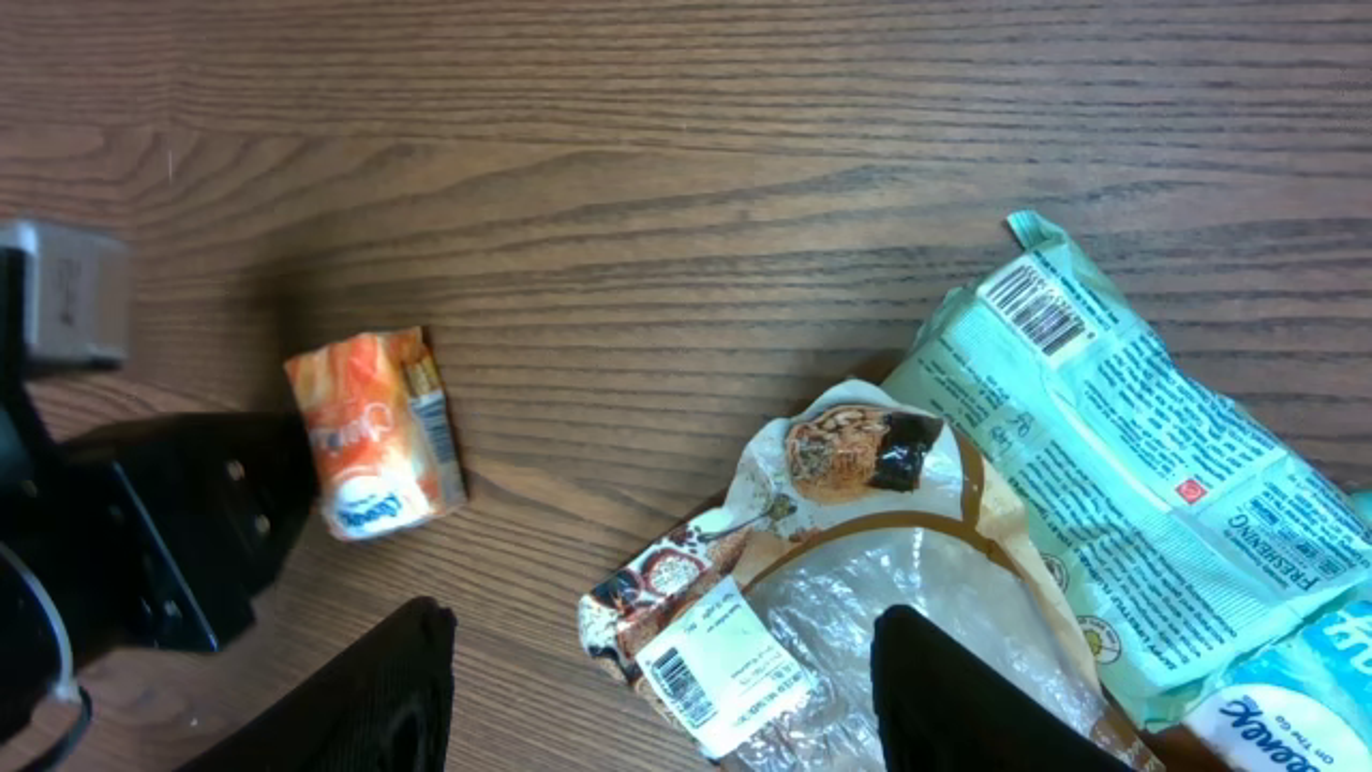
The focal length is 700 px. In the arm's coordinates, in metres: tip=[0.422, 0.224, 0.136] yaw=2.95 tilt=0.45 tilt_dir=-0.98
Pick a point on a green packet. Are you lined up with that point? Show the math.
Green packet: pixel (1203, 539)
Going straight down, the gripper lands at: (804, 470)
Gap right in the image ≈ 0.095 m
Gap up in the image ≈ -0.009 m
Image right, in the arm's axes = (cos(yaw), sin(yaw)) = (cos(2.95), sin(2.95)) = (-0.982, 0.190)
Image up, in the arm's axes = (-sin(yaw), cos(yaw)) = (-0.190, -0.982)
Move = gap right × image right + gap up × image up = 0.095 × (-0.982, 0.190) + (-0.009) × (-0.190, -0.982) = (-0.092, 0.027) m
New position = tip + move = (0.422, 0.224) + (-0.092, 0.027) = (0.330, 0.251) m
Distance to move = √((-0.092)² + 0.027²) = 0.096 m
Lined up (within 0.02 m)? 0.096 ≥ 0.02, so no
